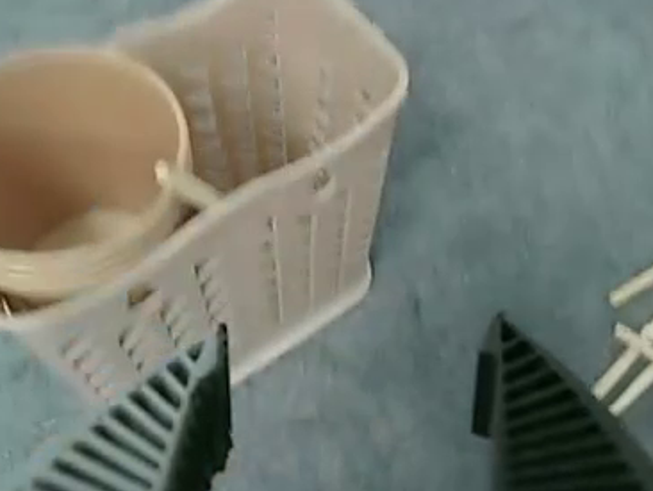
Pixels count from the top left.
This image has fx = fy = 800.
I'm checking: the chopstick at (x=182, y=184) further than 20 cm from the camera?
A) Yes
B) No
A) Yes
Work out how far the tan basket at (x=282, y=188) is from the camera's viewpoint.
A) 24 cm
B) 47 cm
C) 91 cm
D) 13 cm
A) 24 cm
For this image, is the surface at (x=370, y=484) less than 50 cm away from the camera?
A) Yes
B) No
A) Yes
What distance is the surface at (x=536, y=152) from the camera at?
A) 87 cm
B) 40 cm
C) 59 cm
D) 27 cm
B) 40 cm
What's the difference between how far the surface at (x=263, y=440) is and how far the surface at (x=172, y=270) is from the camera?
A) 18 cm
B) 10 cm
B) 10 cm
